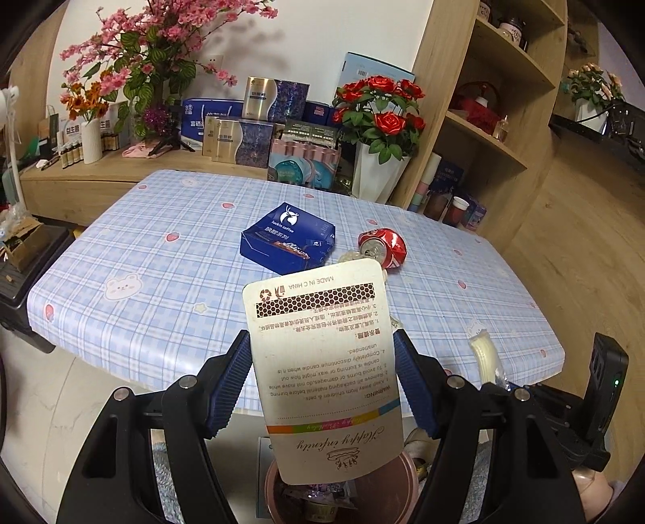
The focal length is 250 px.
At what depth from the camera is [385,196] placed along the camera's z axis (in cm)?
75.9

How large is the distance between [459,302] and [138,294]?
57.1cm

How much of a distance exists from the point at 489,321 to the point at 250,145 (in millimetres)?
867

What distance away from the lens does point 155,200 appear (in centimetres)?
46.6

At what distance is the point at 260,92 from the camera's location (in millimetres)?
662

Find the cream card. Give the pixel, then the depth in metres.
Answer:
(326, 371), 0.104 metres

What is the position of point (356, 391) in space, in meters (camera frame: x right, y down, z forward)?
(0.016, 0.056, 0.101)

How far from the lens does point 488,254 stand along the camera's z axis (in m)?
0.705

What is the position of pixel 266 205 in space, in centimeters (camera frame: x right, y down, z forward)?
(-12.5, -14.4, 55.3)

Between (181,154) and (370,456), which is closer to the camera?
(370,456)

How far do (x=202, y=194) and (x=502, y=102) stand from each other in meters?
1.202

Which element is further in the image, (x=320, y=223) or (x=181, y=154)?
(x=181, y=154)

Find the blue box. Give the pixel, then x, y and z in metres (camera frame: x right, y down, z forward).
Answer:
(288,236), at (-0.059, -0.058, 0.448)

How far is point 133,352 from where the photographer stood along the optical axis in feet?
0.733

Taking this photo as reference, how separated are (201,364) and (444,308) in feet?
1.353

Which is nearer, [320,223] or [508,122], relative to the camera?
[320,223]

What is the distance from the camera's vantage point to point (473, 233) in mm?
879

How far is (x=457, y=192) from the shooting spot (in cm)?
95.8

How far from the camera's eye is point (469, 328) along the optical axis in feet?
1.307
